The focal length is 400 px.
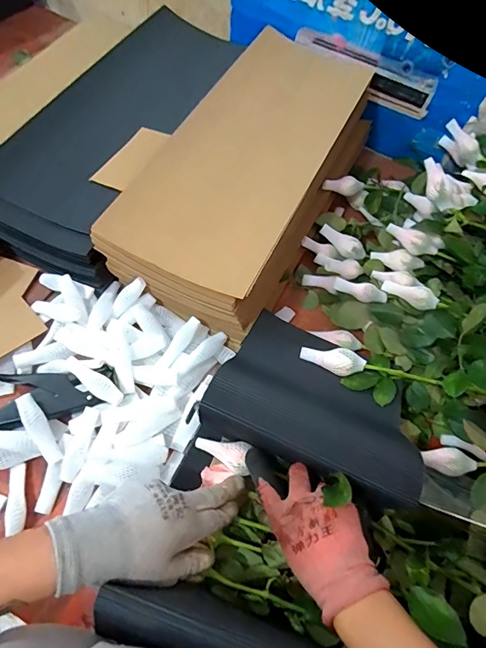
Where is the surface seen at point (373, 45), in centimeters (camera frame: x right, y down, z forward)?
(23.2, -49.7, 71.0)

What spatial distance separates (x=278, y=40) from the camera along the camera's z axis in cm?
73.9

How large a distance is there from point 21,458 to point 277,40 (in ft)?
2.64

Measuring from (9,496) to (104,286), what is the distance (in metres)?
0.29

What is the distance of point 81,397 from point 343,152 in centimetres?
60.7

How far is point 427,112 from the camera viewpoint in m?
0.75

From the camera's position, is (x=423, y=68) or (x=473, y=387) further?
(x=423, y=68)

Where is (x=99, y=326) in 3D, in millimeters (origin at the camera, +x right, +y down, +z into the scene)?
(-199, 3, 550)

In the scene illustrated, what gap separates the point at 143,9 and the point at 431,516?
1103 mm

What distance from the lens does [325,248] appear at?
2.125 feet

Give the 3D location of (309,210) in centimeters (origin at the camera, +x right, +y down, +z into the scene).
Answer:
(10.7, -18.2, 64.0)

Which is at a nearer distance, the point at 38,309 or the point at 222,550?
the point at 222,550

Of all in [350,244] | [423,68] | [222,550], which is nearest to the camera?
[222,550]

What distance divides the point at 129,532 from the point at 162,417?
18.2 cm

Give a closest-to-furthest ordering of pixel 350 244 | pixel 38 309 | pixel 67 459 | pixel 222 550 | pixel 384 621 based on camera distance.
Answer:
1. pixel 384 621
2. pixel 222 550
3. pixel 67 459
4. pixel 38 309
5. pixel 350 244

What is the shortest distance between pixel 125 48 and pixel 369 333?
680 millimetres

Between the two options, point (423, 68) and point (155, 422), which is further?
point (423, 68)

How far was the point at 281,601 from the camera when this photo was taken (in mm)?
387

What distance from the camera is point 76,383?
0.52 meters

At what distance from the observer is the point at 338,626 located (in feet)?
1.08

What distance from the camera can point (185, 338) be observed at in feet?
1.80

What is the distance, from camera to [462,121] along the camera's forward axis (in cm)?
73.2

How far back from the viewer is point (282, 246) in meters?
0.57
